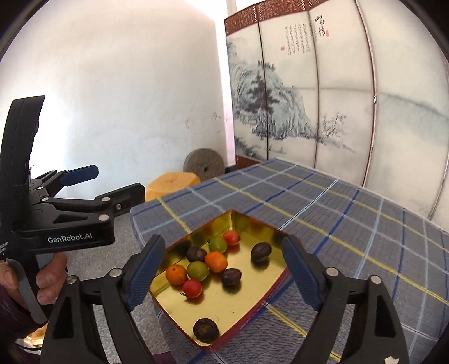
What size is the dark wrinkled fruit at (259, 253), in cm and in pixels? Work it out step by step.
Physical span ≈ 4.3 cm
Edge pixels: (254, 262), (266, 242)
Span in pixels = √((266 − 254)² + (262 − 242)²) = 23 px
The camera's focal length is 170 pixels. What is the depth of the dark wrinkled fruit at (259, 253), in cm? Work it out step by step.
Distance = focal length × physical span / span in pixels = 170 × 4.3 / 23 = 31.8 cm
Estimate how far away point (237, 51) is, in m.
1.310
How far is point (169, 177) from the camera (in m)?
1.052
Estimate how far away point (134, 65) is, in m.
1.088
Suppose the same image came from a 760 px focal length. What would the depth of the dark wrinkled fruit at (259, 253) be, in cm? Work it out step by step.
Distance = focal length × physical span / span in pixels = 760 × 4.3 / 23 = 142.1 cm
